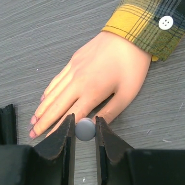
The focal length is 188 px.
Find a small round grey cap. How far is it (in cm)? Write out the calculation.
Pixel: (85, 129)
Opposite edges: (85, 117), (85, 141)
Apparent size = 141 - 117 = 24 px
Actual size ~ 1.7 cm
Depth = focal length * actual size / apparent size = 188 * 1.7 / 24 = 13.3 cm
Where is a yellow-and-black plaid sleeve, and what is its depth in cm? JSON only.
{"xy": [156, 18], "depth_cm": 17.2}
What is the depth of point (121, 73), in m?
0.18
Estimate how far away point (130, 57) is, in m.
0.18
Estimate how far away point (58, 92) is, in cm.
21.1
